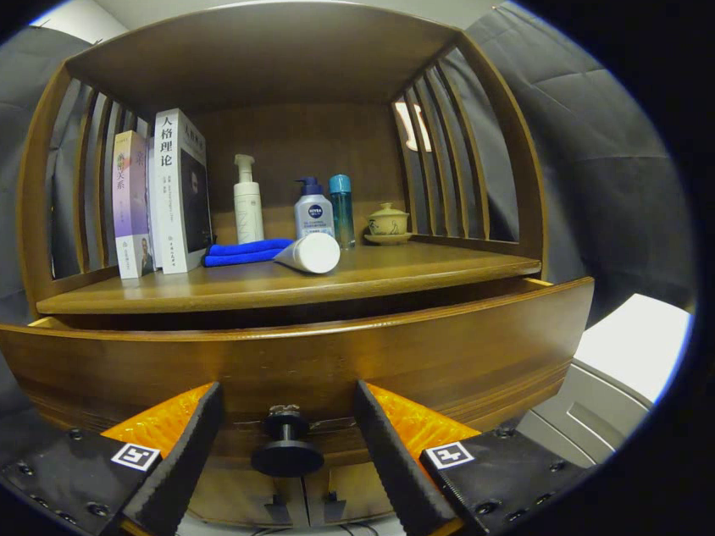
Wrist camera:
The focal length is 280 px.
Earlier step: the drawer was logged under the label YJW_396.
Is the white tube near [310, 253] nearer the camera than the folded blue cloth near [244, 250] is? Yes
Can you tell how far the dark round knob near [286, 450] is from the camera? About 98 millimeters
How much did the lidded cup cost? I can't tell its price from the photo.
Which one is closer up, the small lidded cup near [388, 221] or the wooden drawer near [295, 369]? The wooden drawer
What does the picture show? A gripper in front of the drawer of a wooden cabinet with various items on its shelf.
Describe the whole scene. A wooden cabinet has an open shelf holding books, bottles, a white tube, a blue cloth and a small lidded cup. Below the shelf is a wooden drawer with a dark round knob, and two gripper fingers with orange pads are positioned on either side of the knob. Dark fabric hangs around the cabinet.
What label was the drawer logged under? YJW_396
